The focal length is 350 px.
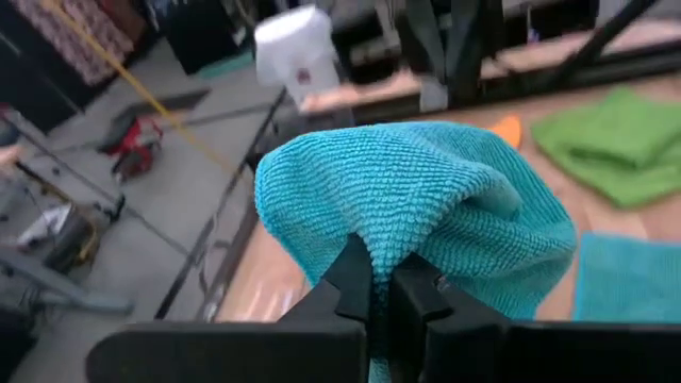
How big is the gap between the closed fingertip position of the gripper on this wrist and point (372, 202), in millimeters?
21

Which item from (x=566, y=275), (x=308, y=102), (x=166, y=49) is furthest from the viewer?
(x=166, y=49)

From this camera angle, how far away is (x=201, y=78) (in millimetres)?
4199

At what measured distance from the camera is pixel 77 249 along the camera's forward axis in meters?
2.36

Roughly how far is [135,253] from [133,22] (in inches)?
210.25

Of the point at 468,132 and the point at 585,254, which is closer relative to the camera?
the point at 468,132

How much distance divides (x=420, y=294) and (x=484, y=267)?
0.05m

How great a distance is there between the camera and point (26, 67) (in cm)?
444.9

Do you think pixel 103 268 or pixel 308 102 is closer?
pixel 308 102

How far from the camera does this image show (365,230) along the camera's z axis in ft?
0.31

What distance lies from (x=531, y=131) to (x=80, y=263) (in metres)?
2.83

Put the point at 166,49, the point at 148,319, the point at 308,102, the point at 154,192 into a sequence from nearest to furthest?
the point at 308,102
the point at 148,319
the point at 154,192
the point at 166,49

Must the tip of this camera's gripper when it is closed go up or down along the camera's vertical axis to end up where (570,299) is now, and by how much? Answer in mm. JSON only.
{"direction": "down", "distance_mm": 89}

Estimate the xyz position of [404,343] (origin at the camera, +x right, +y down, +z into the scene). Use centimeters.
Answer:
(1.4, 3.3, 7.6)

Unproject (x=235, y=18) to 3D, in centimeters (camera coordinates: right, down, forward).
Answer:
(-139.7, -229.0, 444.4)

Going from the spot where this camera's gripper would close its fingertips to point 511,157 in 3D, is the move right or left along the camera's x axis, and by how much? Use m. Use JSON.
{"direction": "right", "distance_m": 0.054}

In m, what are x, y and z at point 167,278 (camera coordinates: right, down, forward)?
(-0.993, 0.470, 1.935)

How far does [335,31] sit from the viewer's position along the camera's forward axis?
285mm

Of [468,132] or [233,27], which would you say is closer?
[468,132]

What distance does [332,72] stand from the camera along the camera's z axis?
8.032 feet

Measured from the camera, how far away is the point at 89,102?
5.13 meters

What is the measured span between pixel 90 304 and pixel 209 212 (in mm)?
801

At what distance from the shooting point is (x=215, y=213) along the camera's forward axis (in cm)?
220.5

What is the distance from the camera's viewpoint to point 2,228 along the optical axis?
9.596 feet

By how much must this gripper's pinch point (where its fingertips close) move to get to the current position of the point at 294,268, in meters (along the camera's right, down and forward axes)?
(-0.083, 0.090, 0.400)

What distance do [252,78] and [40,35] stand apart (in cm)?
351.1

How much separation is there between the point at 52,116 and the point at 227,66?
2.70 m
